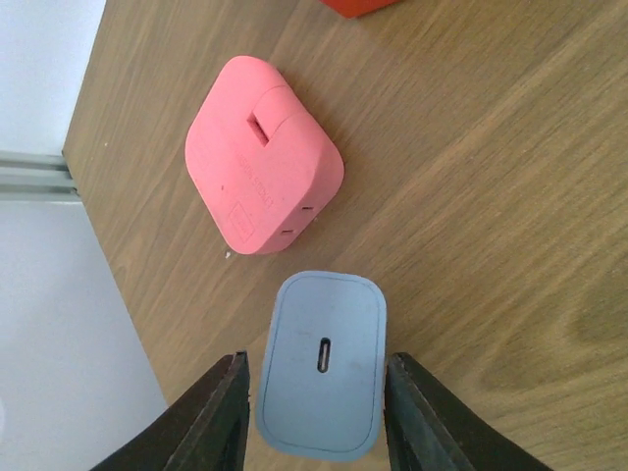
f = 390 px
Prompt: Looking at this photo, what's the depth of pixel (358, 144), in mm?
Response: 128 mm

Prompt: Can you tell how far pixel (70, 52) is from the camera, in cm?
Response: 26.8 cm

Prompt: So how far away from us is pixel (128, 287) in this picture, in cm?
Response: 24.1 cm

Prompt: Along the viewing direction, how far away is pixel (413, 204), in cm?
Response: 11.7 cm

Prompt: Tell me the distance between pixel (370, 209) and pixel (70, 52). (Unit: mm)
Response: 266 mm

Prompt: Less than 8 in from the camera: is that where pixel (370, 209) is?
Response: Yes

